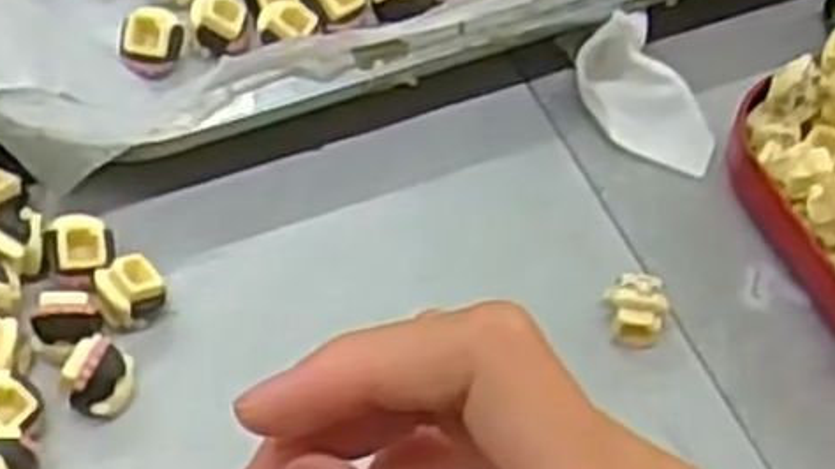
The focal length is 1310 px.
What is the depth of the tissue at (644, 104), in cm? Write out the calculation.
Edge pixels: (606, 20), (700, 178)
True size ≈ 4.9 cm
Size in the image = √((700 − 606)² + (178 − 20)²) = 184 px
Depth = focal length × true size / size in the image = 1310 × 4.9 / 184 = 34.9 cm
